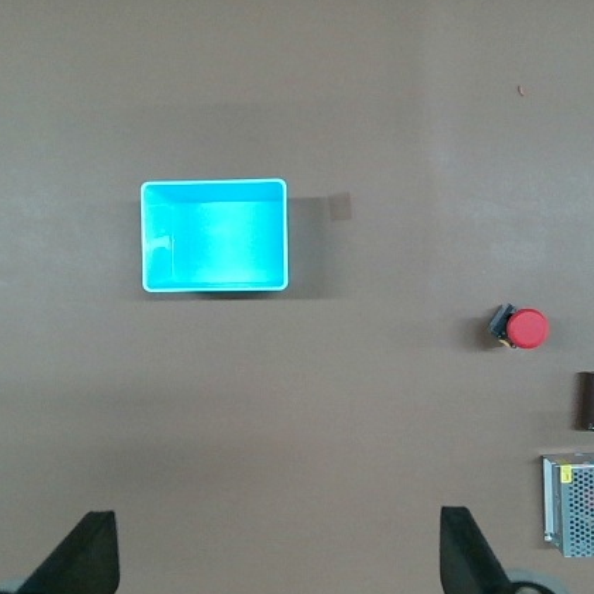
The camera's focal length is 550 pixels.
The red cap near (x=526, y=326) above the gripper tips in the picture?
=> yes
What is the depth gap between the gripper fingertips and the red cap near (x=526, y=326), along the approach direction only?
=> about 14.1 in
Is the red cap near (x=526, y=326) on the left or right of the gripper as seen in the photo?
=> right
